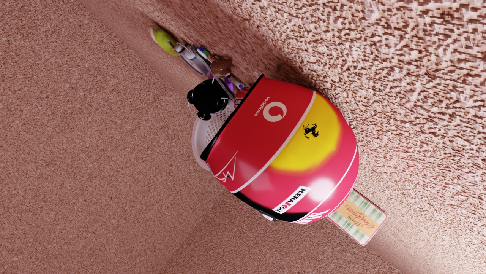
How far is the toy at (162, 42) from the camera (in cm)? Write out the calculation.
Edges: (148, 26), (178, 55)
Actual size ≈ 11.9 cm
Apparent size = √((178 - 148)² + (55 - 26)²) = 42 px
Focal length ≈ 350 px
Depth = focal length × actual size / apparent size = 350 × 11.9 / 42 = 99.2 cm
